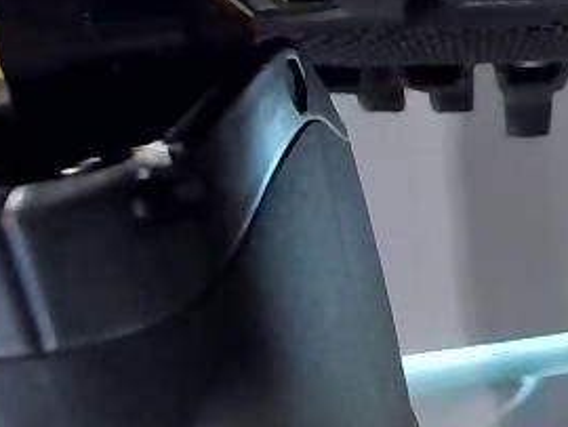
- Report the depth value at point <66, 5>. Answer in metres. Answer in JSON.
- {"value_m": 0.07}
- Report the depth value at point <533, 87>. Answer in metres. Answer in JSON.
- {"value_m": 0.11}
- Report the depth value at point <274, 5>. Answer in metres. Answer in JSON.
- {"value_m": 0.07}
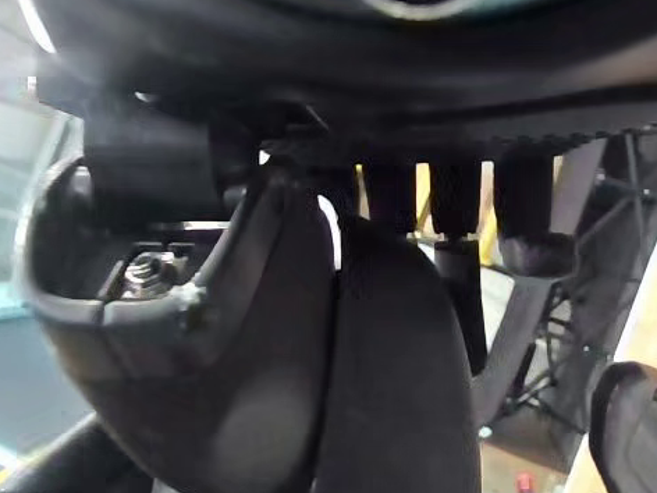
- Report the depth value at point <401, 153>. Answer in metres. Answer in JSON.
- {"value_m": 0.07}
- Report the depth value at point <107, 87>. Answer in metres. Answer in JSON.
- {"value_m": 0.06}
- Report the depth value at point <153, 95>. Answer in metres. Answer in JSON.
- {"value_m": 0.06}
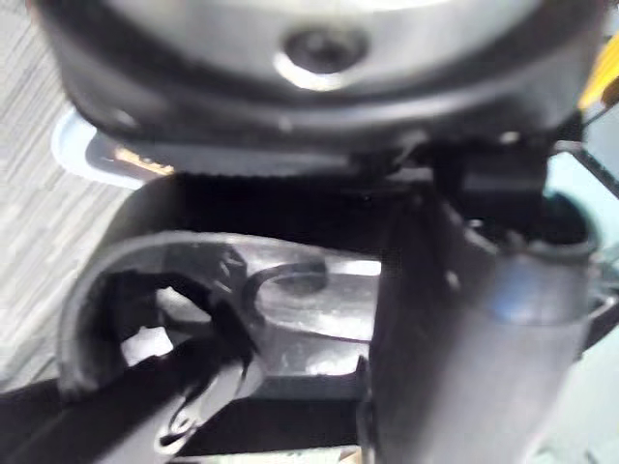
- Report the depth value at point <381, 53>. Answer in metres. Answer in JSON.
- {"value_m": 0.04}
- Report the depth value at point <250, 268>. Answer in metres. Answer in JSON.
- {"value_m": 0.10}
- Report the depth value at point <232, 320>. Answer in metres. Answer in JSON.
- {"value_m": 0.11}
